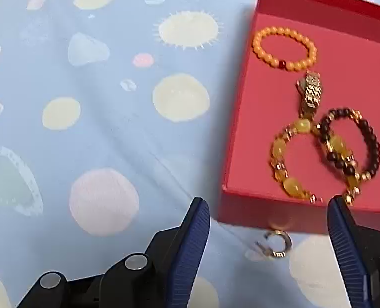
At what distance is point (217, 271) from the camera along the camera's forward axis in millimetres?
166

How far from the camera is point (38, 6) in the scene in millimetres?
313

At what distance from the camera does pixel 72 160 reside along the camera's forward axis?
206 millimetres

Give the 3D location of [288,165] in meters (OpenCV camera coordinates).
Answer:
(0.067, 0.009, 0.202)

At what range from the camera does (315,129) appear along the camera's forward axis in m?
0.215

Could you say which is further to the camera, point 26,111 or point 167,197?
point 26,111

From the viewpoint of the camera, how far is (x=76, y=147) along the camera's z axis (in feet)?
0.694

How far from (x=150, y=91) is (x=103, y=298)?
190mm

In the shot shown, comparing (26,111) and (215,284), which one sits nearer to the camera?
(215,284)

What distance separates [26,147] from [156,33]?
0.160m

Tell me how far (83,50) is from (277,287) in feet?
0.812

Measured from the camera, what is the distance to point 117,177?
0.653ft

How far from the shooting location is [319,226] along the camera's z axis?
163mm

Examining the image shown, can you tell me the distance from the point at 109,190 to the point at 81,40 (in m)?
0.157

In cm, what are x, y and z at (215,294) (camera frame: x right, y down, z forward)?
(1.0, 7.9, 15.9)

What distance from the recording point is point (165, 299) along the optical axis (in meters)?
0.073

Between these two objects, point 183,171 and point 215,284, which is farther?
point 183,171
